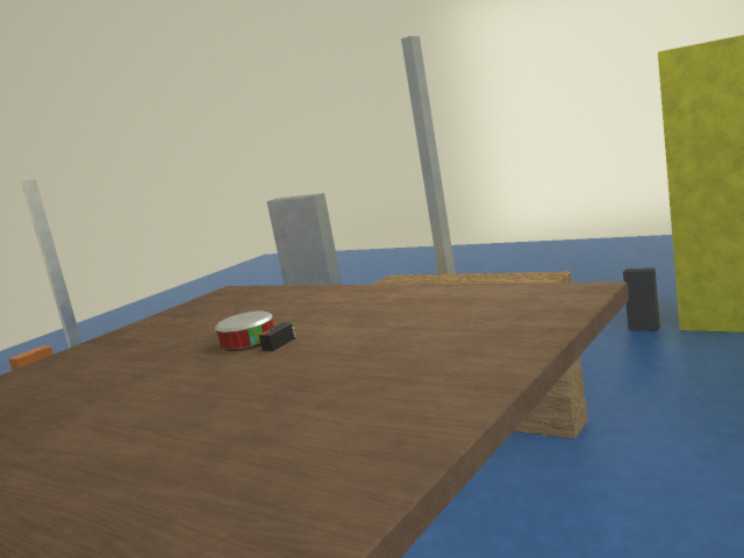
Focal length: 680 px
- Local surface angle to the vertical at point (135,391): 90°
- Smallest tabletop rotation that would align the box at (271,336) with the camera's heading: 34°
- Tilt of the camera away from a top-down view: 77°
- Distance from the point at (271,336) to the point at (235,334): 6 centimetres
